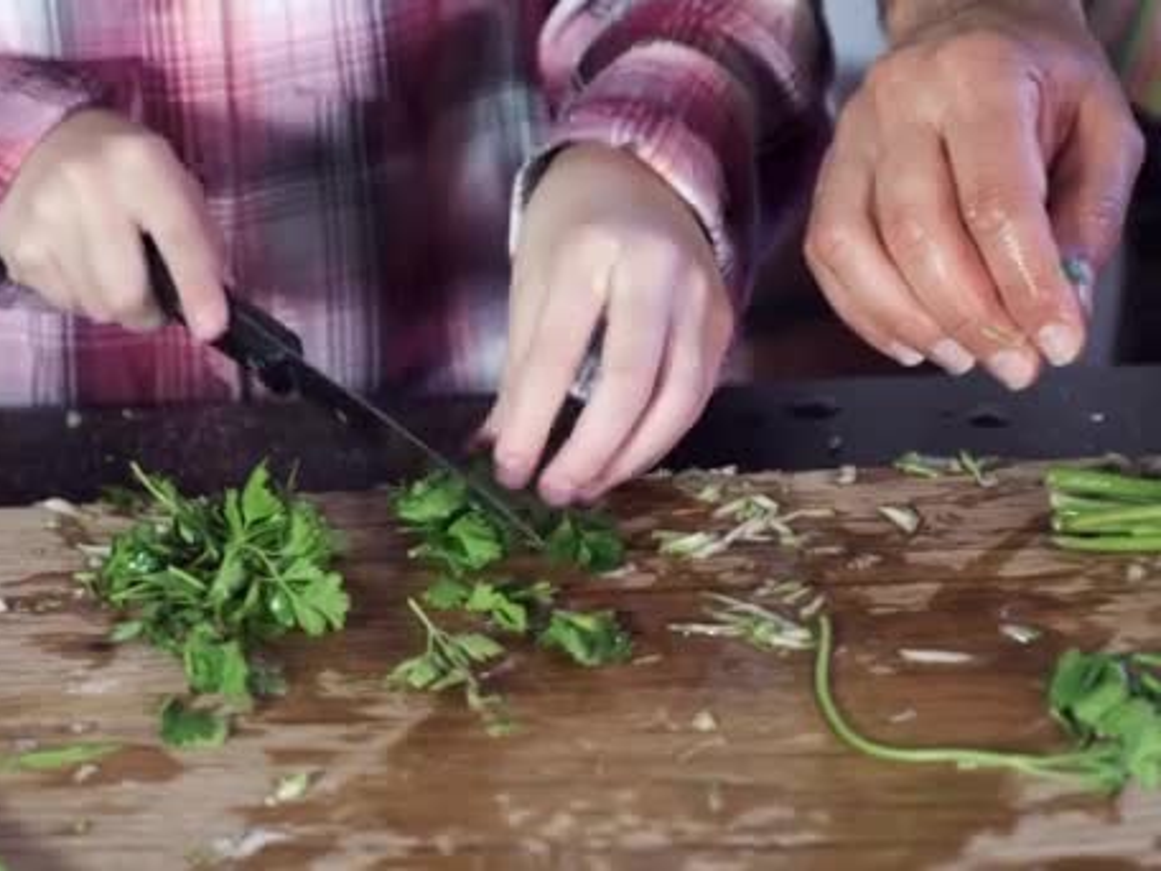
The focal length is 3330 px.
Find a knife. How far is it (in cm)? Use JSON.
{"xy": [309, 383], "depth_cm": 122.4}
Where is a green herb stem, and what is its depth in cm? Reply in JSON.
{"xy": [928, 752], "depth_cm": 109.0}
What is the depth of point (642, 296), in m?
1.168
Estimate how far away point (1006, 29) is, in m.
1.188
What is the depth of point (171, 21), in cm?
134.4
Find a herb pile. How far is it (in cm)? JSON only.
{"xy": [220, 592], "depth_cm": 116.4}
